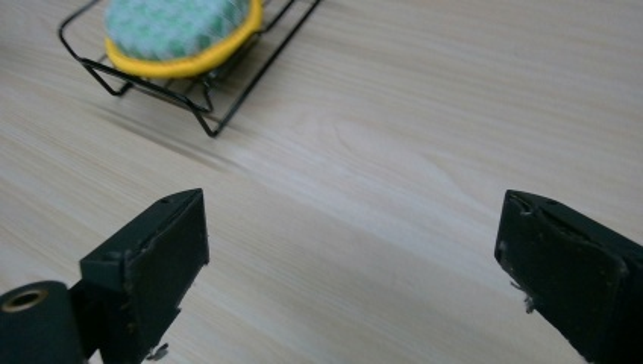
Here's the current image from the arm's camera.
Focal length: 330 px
In camera coordinates, the surface at (52, 160) has a depth of 0.261 m.
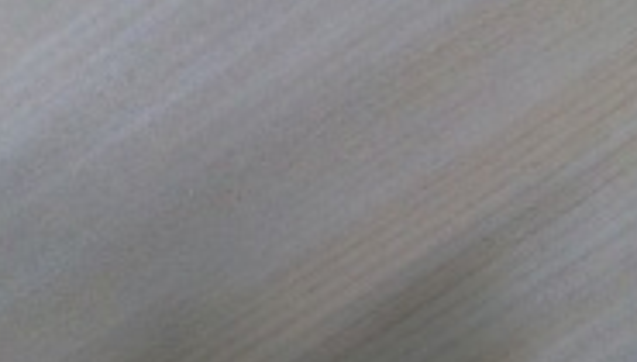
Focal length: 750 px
In camera coordinates, the surface at (111, 25) has a depth of 0.137 m.
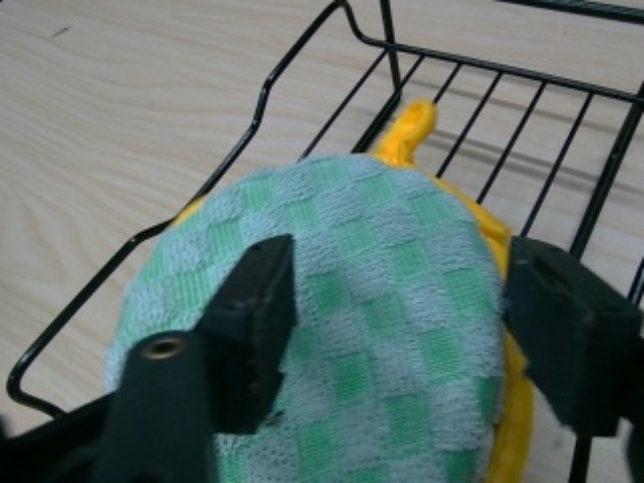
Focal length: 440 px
In camera coordinates, the surface at (469, 379) has a depth of 0.092 m.
